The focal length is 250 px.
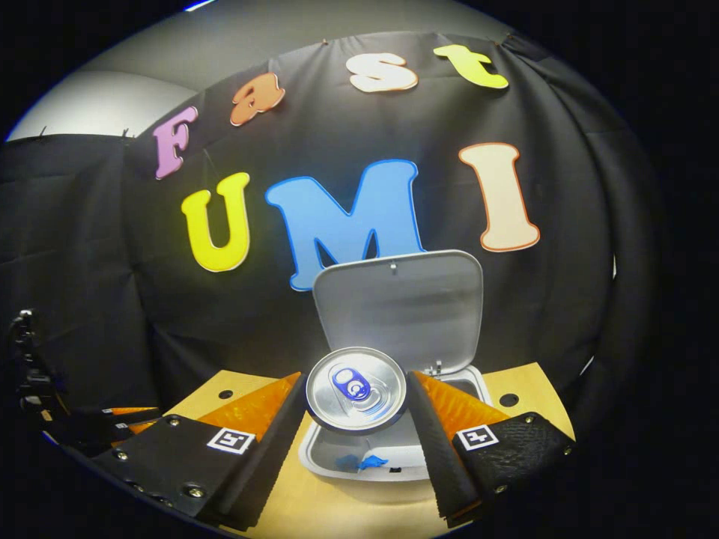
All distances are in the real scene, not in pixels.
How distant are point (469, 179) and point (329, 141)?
347mm

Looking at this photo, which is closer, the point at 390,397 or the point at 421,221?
the point at 390,397

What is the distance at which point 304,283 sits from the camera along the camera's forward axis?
0.57 metres

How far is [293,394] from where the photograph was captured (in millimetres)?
111

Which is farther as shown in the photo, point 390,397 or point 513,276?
point 513,276

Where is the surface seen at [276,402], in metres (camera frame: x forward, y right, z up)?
(0.101, -0.043, -0.077)

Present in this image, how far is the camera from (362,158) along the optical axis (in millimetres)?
501

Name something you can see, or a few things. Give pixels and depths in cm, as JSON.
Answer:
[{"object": "can", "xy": [356, 389], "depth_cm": 11.9}]

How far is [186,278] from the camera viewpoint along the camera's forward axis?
62.2 centimetres

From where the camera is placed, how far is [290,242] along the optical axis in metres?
0.55

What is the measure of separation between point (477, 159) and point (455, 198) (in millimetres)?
134

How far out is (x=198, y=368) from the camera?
71.8 centimetres

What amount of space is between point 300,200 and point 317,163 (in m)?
0.11

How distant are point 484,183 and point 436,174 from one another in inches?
4.83

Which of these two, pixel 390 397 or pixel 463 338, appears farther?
pixel 463 338

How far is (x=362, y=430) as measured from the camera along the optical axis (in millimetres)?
105

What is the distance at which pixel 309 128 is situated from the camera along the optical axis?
0.49m

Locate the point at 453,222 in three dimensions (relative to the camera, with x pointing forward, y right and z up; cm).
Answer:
(51.4, 21.5, 12.2)
